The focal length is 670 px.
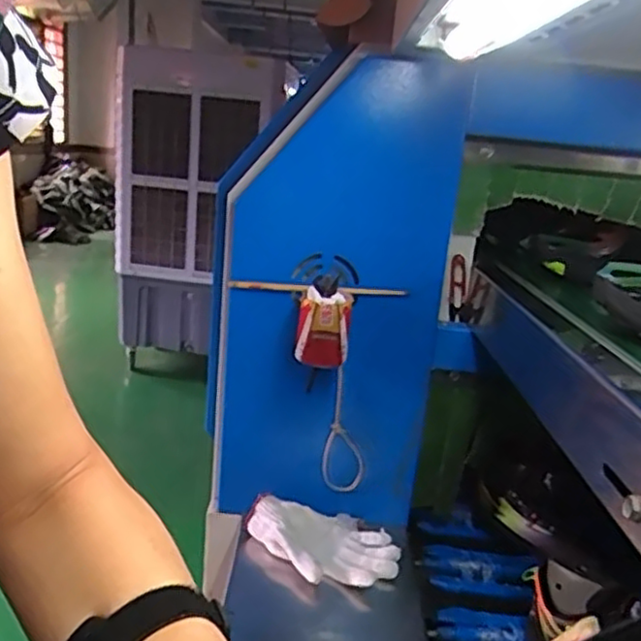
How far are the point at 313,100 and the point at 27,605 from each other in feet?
2.454

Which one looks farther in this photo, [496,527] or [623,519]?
[496,527]

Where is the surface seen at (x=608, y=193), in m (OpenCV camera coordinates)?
(0.380, -0.168, 0.886)

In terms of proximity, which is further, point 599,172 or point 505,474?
point 505,474

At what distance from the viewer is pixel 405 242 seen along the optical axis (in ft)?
3.103

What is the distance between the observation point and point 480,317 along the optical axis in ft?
2.930

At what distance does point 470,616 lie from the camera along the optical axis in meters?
0.826

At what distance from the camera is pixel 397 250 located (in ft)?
3.137

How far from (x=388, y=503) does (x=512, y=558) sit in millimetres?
195

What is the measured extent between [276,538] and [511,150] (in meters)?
0.587

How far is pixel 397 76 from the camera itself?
84.5 cm

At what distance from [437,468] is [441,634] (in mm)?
258

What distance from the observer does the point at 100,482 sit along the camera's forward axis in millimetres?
344

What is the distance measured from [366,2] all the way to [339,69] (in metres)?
0.101

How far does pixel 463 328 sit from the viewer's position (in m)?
0.886

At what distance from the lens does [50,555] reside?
31.3 cm

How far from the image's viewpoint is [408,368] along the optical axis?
3.031 feet

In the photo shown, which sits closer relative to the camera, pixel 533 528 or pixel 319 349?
pixel 319 349

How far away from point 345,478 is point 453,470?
0.165 metres

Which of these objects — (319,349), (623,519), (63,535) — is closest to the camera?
(63,535)

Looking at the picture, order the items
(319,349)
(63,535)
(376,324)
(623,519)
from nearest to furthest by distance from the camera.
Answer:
(63,535)
(623,519)
(319,349)
(376,324)

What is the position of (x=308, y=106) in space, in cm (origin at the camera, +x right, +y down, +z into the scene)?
(-1.6, -29.0, 91.2)

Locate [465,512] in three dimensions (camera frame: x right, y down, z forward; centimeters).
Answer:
(22.6, 29.9, 103.9)
